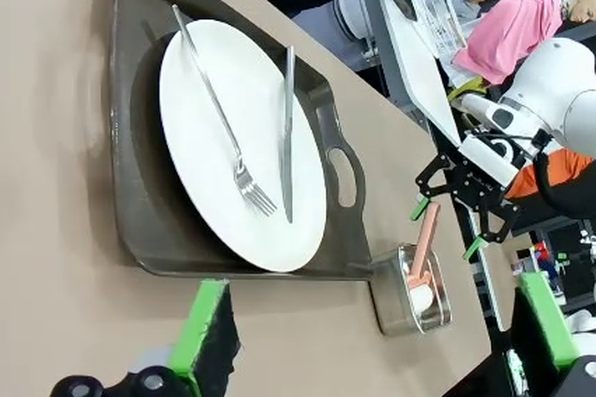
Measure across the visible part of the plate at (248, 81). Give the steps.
Physical span ≈ 24.7 cm
Edges: (188, 25), (296, 268)
Span in pixels = √((296 − 188)² + (268 − 25)²) = 266 px
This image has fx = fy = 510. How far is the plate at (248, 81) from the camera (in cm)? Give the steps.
Depth = focal length × physical span ÷ span in pixels = 510 × 24.7 ÷ 266 = 47.4 cm
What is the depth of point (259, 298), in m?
0.437
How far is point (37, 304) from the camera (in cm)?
23.6
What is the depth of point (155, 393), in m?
0.089
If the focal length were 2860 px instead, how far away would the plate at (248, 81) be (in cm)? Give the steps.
Depth = focal length × physical span ÷ span in pixels = 2860 × 24.7 ÷ 266 = 265.6 cm
